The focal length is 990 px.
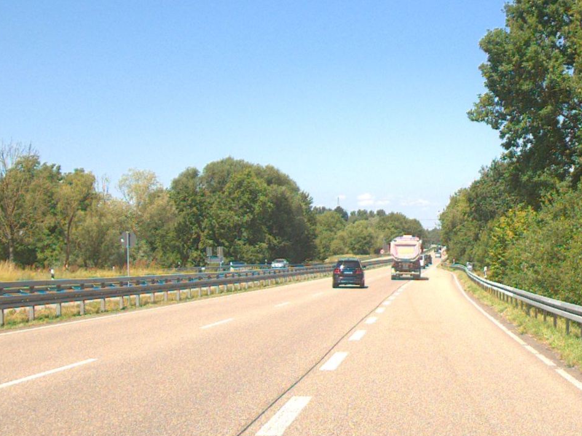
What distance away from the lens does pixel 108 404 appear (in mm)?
11238

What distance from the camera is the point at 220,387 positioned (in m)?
12.8

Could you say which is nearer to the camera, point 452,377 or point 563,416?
point 563,416

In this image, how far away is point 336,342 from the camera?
20116 millimetres

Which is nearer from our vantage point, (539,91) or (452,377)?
(452,377)

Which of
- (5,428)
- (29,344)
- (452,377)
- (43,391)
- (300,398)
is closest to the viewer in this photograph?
(5,428)

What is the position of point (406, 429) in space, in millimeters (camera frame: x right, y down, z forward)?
(1085, 1908, 9274)

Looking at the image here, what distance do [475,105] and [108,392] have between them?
28.3 m

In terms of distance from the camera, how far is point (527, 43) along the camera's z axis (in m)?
36.2

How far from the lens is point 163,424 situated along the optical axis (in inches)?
393

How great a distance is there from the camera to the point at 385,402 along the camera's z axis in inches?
445

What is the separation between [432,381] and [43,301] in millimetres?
16679

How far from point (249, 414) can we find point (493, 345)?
32.5 feet

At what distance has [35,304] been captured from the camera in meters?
27.0

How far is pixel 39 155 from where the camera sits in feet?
243

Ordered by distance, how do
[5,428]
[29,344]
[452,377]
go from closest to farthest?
[5,428] → [452,377] → [29,344]

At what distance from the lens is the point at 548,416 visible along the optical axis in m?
10.1

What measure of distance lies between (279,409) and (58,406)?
2.40 metres

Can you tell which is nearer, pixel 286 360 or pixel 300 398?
pixel 300 398

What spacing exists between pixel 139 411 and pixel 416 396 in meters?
3.24

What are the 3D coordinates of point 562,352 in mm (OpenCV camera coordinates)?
(4586, 2179, 16358)

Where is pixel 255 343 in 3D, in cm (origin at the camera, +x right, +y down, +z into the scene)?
(-70, 240, 2004)

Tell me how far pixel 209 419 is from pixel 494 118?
29.5 metres
